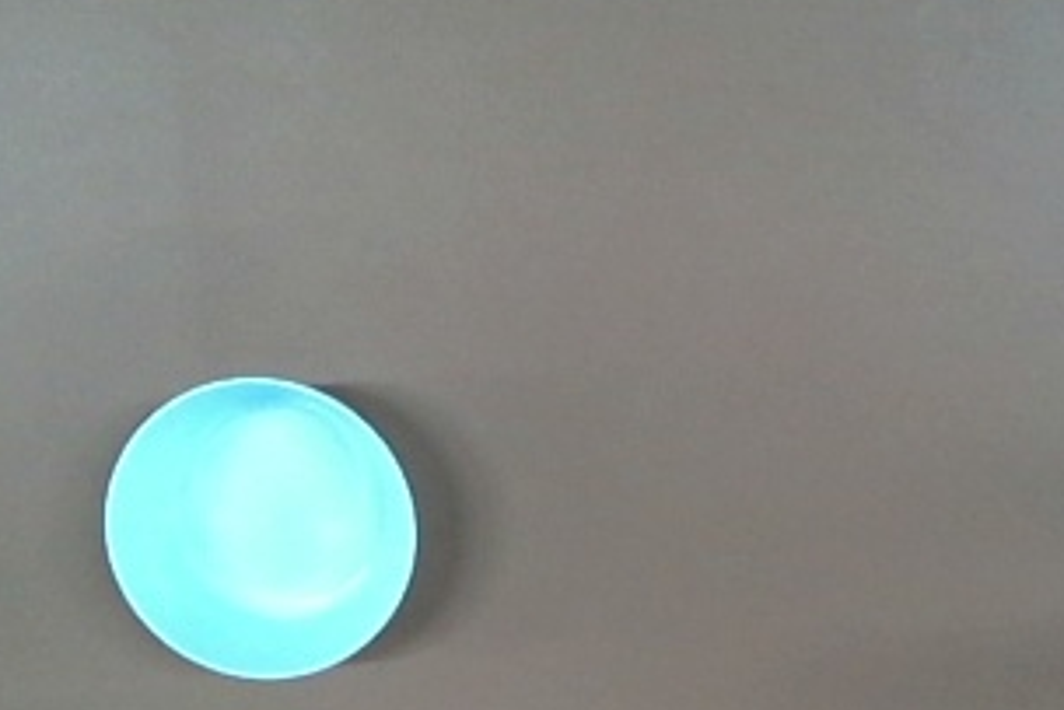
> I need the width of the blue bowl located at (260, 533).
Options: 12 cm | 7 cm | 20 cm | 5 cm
12 cm
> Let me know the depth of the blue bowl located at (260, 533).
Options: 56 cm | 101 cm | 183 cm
56 cm
